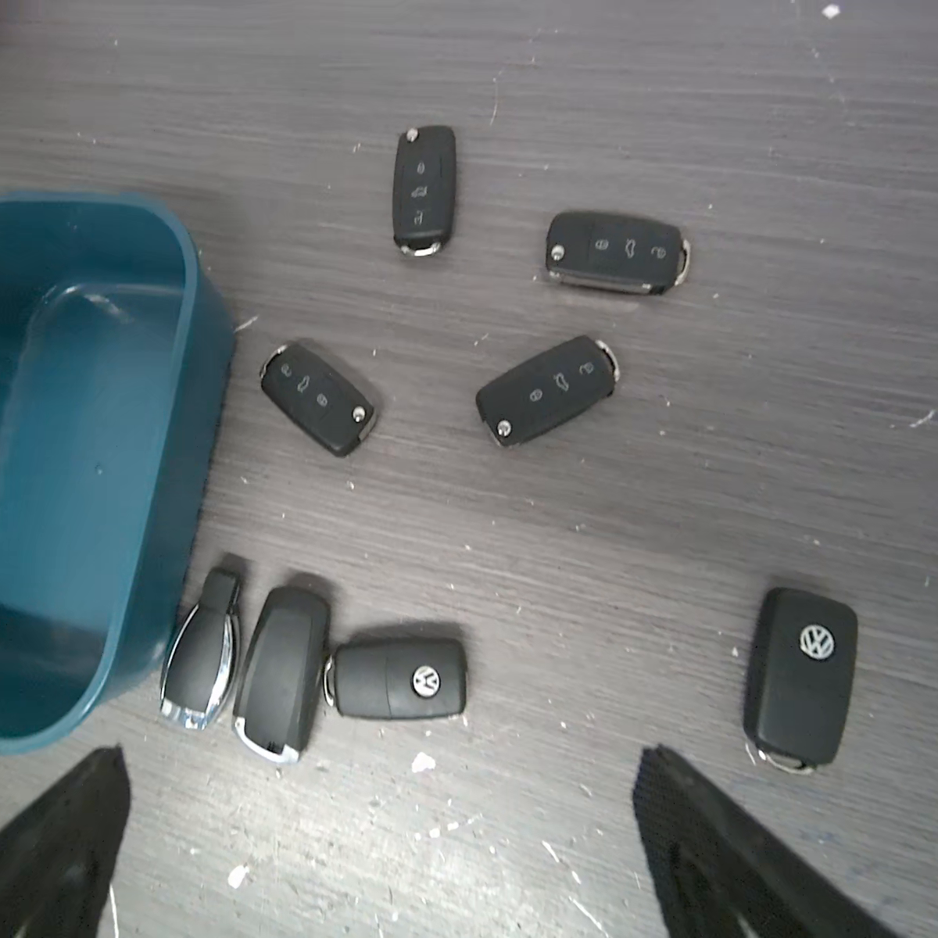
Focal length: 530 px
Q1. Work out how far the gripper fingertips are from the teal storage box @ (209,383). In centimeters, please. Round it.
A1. 22 cm

